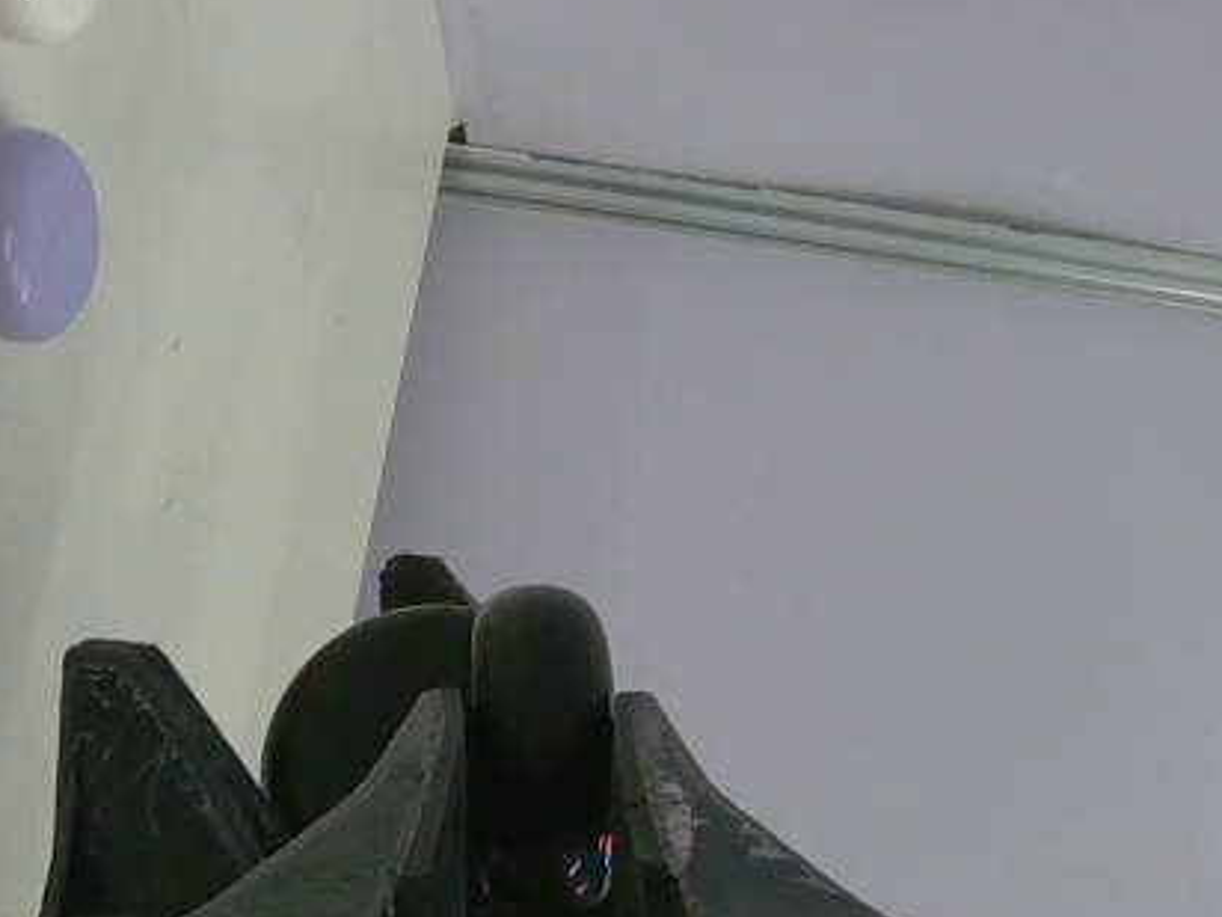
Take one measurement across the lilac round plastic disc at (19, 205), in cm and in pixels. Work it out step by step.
True size ≈ 4.7 cm
Edge pixels: (19, 129), (19, 339)
Apparent size = 339 - 129 = 210 px
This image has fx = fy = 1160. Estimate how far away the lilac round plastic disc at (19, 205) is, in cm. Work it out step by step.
Depth = focal length · true size / apparent size = 1160 · 4.7 / 210 = 26.0 cm
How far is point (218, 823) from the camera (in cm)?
14.7
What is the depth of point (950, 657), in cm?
82.3
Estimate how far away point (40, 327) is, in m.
0.274
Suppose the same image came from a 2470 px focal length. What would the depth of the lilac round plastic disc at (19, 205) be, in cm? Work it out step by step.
Depth = focal length · true size / apparent size = 2470 · 4.7 / 210 = 55.3 cm
